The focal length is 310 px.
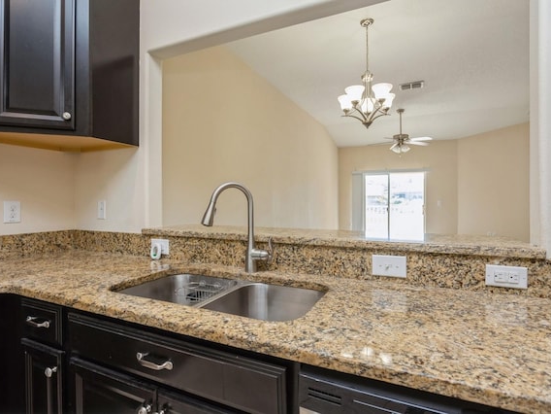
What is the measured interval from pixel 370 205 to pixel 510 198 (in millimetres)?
2991

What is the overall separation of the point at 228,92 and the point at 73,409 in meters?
2.49

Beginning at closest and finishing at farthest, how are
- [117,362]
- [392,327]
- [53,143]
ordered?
[392,327]
[117,362]
[53,143]

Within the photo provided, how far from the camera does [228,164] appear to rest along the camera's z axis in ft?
9.31

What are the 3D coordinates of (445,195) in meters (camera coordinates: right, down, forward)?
(3.90, -0.26, 7.00)

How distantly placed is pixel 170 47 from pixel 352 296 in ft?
4.94

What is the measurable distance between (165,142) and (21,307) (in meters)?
1.30

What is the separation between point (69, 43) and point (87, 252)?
1116 millimetres

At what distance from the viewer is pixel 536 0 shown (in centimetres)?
100

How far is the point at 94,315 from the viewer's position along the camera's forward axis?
102 cm

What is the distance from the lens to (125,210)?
69.7 inches

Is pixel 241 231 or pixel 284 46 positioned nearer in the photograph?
pixel 241 231

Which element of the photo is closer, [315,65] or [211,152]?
[211,152]

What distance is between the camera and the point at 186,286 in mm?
1445

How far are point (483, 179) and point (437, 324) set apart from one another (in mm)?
6663

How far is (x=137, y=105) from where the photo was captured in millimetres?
1676

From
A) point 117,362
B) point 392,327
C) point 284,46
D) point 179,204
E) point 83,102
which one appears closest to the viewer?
point 392,327

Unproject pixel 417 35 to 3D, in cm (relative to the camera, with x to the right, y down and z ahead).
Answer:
(124, -149, 267)

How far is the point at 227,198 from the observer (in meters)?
2.78

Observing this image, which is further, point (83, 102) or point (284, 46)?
point (284, 46)

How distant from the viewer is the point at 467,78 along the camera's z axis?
12.0 feet

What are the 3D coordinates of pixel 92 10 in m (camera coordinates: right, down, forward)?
(-0.81, -0.87, 1.39)

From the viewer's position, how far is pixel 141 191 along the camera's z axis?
5.62 feet
